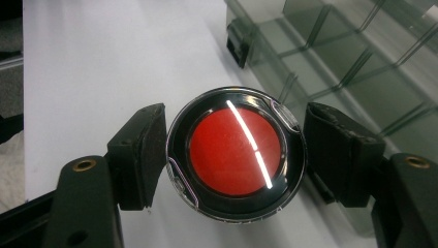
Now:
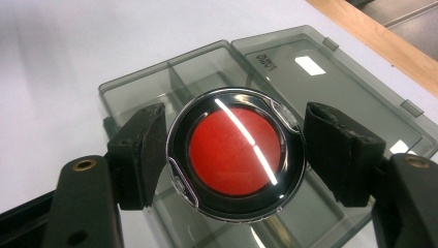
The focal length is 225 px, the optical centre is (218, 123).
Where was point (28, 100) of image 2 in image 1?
[138, 11]
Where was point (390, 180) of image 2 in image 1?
on the gripper
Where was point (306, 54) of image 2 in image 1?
out of view
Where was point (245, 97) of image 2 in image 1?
moved
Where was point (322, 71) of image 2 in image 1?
out of view
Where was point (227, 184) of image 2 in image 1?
moved
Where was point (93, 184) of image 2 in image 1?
on the gripper
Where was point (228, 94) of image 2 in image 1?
moved
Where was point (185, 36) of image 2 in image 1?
out of view
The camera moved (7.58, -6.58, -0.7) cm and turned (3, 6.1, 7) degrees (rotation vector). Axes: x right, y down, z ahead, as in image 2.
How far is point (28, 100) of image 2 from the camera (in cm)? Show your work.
Same point in image 1: (138, 11)
Lens distortion: small
Without the rotation = (138, 11) rotated by (-3, -6.1, -7) degrees = (99, 33)
Shift in x = 99 - 28 = 71 px
Pixels from centre = 99 - 218 = -119 px
Depth = (focal length * move right - pixels from centre * move ahead) / shift = (225 * 7.58 - (-119) * (-0.7)) / 71 = (1705.5 - 83.3) / 71 = 1622.2 / 71 = 22.8 cm
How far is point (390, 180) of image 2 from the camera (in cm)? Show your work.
Same point in image 1: it moves with the camera, so can't triangulate
Estimated depth: about 6.4 cm
